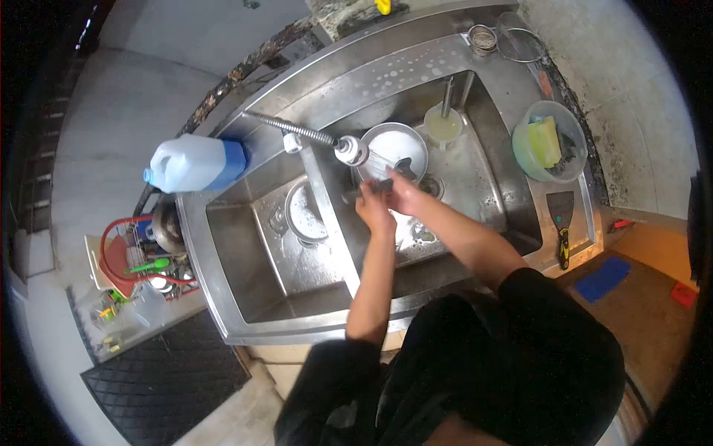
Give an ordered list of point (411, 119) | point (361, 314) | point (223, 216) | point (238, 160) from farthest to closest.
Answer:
point (223, 216)
point (411, 119)
point (238, 160)
point (361, 314)

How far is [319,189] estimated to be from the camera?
0.608 meters

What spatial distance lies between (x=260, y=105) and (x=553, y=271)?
0.908 m

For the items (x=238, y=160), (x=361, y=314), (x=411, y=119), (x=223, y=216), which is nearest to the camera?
(x=361, y=314)

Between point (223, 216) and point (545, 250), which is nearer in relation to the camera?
point (545, 250)

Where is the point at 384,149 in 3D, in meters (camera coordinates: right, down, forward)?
(0.093, -0.267, 0.734)

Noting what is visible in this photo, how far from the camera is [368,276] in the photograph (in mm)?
425

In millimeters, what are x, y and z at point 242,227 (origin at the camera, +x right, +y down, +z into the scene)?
(-547, -6, 997)

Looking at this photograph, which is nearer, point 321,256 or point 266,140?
point 266,140

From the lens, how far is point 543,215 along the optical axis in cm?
42.7

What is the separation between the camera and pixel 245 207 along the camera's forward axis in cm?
102.2

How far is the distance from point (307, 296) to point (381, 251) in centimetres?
71.3

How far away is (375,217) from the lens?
0.447m

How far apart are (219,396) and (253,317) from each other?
1413 millimetres

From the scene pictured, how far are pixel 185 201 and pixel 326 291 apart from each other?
788mm

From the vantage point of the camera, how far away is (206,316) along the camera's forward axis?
158.2cm

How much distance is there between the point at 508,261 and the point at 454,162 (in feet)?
1.826

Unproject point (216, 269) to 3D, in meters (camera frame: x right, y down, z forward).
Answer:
(-0.569, 0.165, 0.794)

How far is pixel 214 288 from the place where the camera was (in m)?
0.822

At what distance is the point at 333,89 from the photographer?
0.551 meters

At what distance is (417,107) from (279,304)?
3.443 feet

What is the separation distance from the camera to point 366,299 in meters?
0.411

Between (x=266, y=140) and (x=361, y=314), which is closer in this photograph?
(x=361, y=314)
